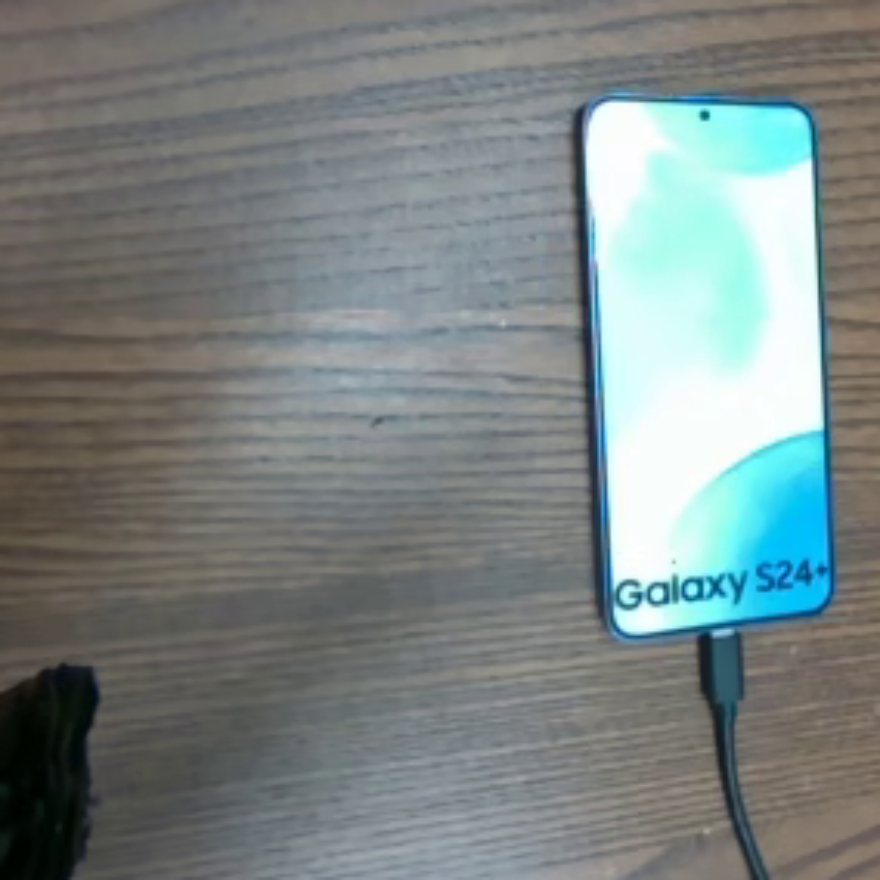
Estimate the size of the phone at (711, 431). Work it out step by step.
Physical size ≈ 15.6 cm
Endpoints: (696, 99), (721, 628)
Size in the image = √((721 − 696)² + (628 − 99)²) = 530 px
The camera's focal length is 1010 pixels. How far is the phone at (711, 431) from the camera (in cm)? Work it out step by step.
Distance = focal length × physical size / size in the image = 1010 × 15.6 / 530 = 29.7 cm
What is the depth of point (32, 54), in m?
0.247
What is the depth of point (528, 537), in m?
0.288
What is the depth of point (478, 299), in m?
0.283
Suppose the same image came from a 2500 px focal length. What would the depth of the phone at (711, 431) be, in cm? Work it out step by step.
Distance = focal length × physical size / size in the image = 2500 × 15.6 / 530 = 73.6 cm
